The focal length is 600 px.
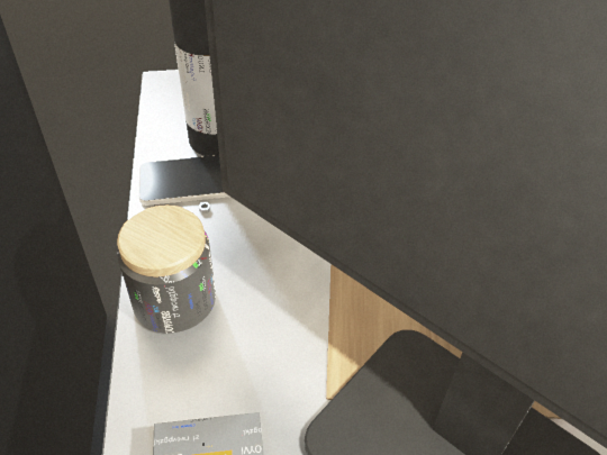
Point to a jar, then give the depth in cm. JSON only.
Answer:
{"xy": [166, 267], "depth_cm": 53.4}

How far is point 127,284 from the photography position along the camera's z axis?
1.861 ft

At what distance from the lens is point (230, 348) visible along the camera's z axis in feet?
1.961

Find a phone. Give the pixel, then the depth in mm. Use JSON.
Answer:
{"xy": [180, 180], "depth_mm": 753}

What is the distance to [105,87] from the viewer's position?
2060 mm

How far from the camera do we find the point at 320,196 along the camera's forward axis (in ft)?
1.430

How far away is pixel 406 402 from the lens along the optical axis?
0.552 metres

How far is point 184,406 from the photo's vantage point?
1.820ft

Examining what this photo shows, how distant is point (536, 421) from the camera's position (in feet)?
1.784

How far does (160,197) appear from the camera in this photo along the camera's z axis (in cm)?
73.1

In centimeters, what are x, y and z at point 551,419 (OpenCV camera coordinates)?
(22.3, 17.3, 55.9)

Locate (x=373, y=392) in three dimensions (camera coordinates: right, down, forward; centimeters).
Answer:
(6.3, 15.0, 55.7)
